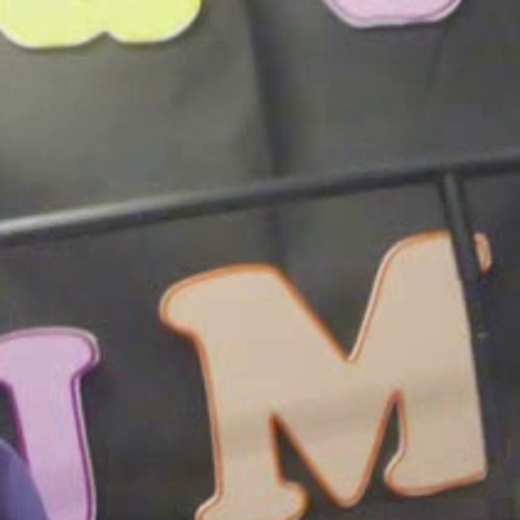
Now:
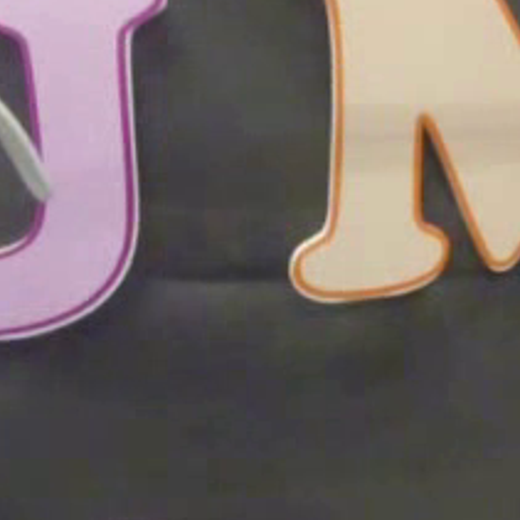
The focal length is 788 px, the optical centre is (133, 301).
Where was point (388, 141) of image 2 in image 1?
[250, 435]
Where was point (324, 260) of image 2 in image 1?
[217, 515]
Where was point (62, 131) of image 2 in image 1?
[40, 445]
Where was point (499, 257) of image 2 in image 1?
[346, 497]
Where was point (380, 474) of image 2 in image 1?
out of view
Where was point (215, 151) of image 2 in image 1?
[140, 449]
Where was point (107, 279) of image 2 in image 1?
out of view
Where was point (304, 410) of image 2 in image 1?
out of view
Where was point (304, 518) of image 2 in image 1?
out of view
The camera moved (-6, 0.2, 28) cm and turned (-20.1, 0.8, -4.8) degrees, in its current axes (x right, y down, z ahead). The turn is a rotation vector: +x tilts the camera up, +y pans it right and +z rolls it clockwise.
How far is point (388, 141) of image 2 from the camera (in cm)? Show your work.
Match in image 1: (250, 435)
Lens distortion: too large to triangulate
Depth by eye ≈ 48.0 cm
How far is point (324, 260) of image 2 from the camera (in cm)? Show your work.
Match in image 1: (217, 515)
Lens distortion: too large to triangulate
Depth by eye ≈ 51.4 cm
